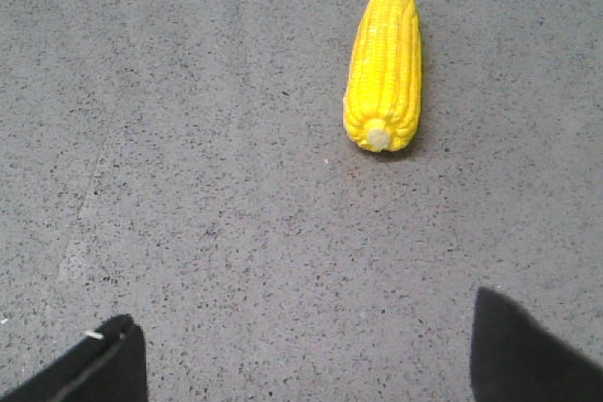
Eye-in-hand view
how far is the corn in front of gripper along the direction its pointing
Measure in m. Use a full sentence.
The along-axis distance from the fingertips to the corn works out to 0.249 metres.
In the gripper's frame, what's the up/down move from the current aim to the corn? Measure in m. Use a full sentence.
Viewed through the wrist-mounted camera, the corn is displaced vertically from the gripper's boresight by 0.017 metres up.
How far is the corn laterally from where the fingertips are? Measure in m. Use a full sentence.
The side offset from the fingertips to the corn works out to 0.048 metres to the right.
